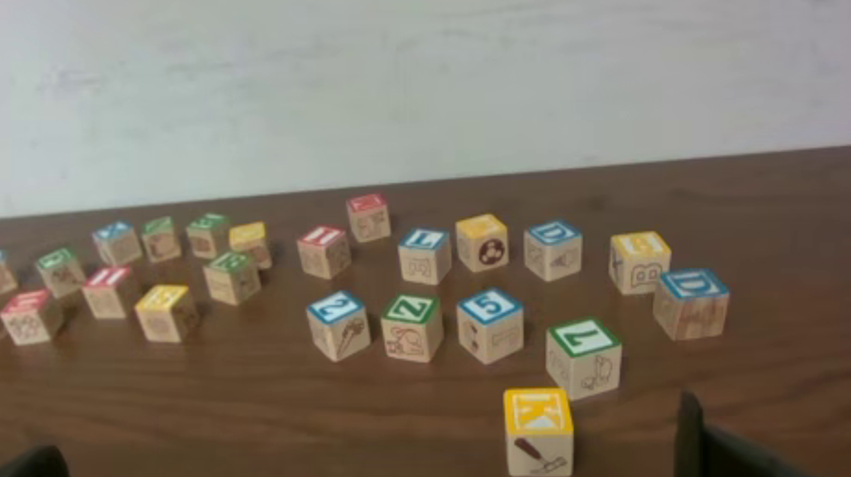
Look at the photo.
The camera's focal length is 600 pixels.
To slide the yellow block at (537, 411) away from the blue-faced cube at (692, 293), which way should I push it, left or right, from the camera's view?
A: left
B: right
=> A: left
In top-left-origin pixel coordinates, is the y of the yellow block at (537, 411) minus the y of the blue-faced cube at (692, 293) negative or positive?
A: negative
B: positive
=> B: positive
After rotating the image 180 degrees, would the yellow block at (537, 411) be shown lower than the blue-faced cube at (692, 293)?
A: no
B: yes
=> A: no
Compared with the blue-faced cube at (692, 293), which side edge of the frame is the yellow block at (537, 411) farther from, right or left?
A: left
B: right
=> B: right
